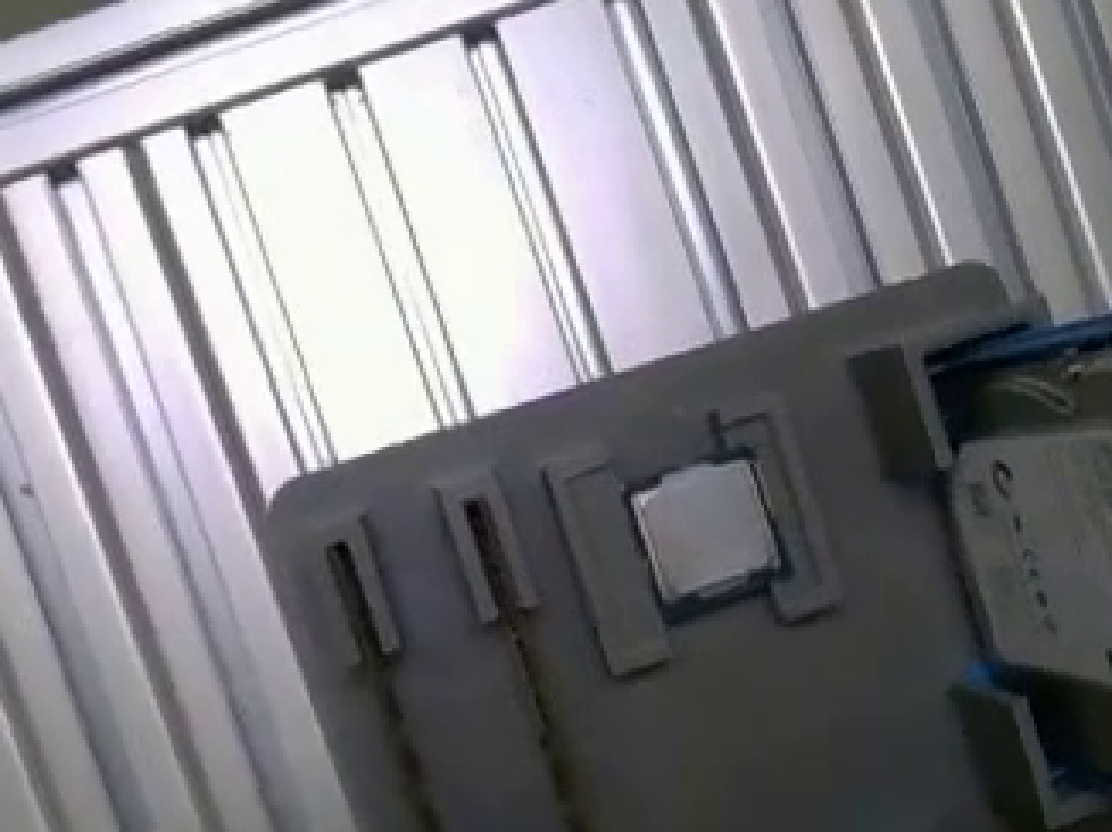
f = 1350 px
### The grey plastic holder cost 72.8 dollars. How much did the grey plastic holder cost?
The grey plastic holder cost 72.8 dollars.

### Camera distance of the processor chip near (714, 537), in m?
0.348 m

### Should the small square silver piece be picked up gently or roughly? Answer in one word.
Gently

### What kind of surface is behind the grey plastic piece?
It is a shiny, silvery metal surface with long parallel grooves.

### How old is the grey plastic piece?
The photo can't tell

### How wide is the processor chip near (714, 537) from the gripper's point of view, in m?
0.033 m

